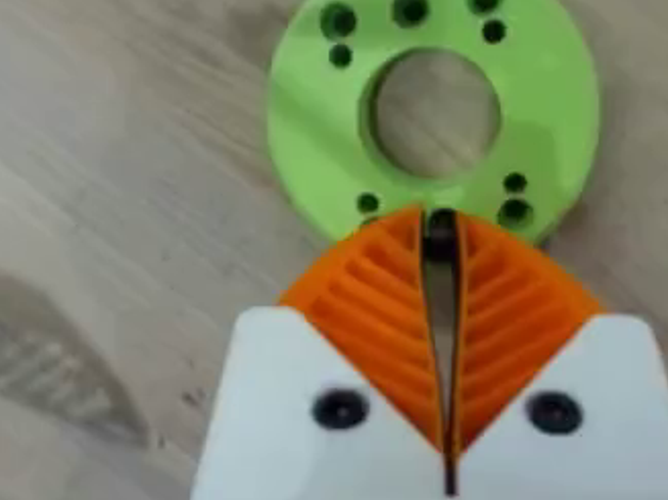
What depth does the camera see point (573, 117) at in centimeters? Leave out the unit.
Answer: 18.7
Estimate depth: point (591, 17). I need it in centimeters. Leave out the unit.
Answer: 19.6
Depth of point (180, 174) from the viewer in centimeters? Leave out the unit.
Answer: 23.1
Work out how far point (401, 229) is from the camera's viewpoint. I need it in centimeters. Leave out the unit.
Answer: 18.6
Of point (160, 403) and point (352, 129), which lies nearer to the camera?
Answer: point (352, 129)
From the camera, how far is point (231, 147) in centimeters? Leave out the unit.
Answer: 22.6
